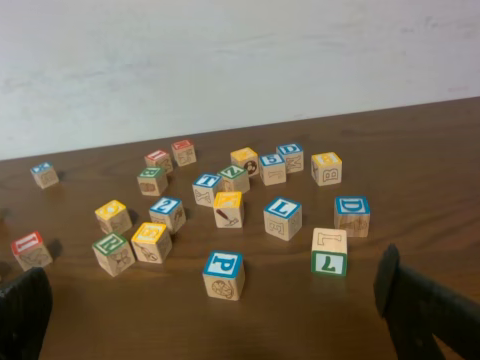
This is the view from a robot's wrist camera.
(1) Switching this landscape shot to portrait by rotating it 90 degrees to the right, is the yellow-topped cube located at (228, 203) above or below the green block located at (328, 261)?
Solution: above
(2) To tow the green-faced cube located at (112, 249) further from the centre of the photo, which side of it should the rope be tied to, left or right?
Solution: left
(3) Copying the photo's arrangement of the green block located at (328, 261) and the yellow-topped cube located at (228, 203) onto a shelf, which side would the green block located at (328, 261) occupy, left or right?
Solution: right
